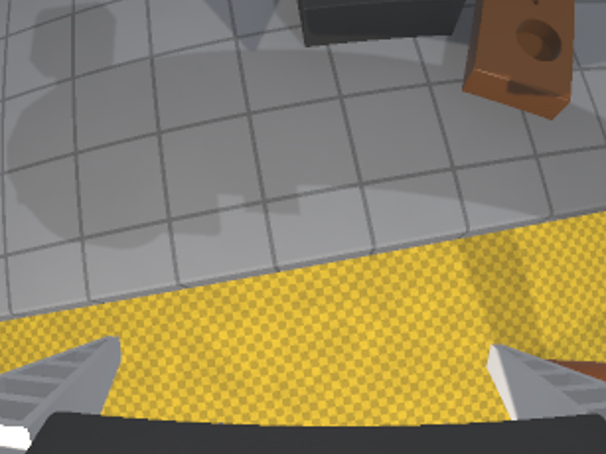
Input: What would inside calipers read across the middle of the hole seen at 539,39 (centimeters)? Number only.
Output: 3
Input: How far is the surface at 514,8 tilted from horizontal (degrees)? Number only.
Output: 0
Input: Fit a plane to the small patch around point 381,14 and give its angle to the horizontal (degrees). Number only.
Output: 90
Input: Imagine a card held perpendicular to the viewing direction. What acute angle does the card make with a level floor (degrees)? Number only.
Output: 12
